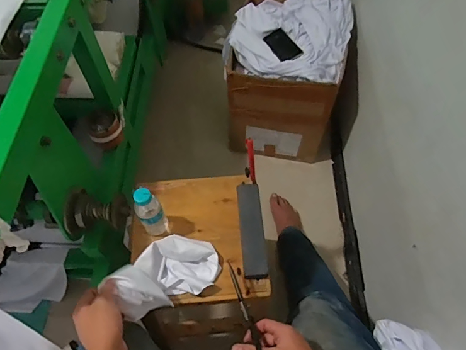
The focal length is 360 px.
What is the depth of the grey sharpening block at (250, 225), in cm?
74.7
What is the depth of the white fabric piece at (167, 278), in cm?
67.4
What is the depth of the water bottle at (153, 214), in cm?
71.1
